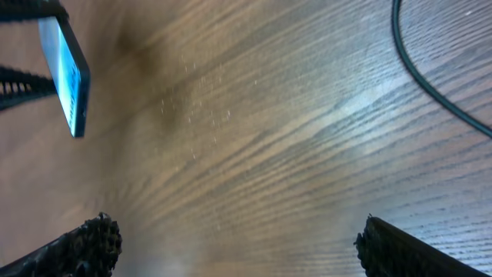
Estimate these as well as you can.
For alignment with the phone at (67, 64), is a left correction of the hand required? Yes.
in gripper frame, up/down to the phone at (67, 64) in inches? Digits only. Use signs: + is up. +1.7
how far ahead along the gripper direction is the phone at (67, 64)
[inches] Digits only. 5.0
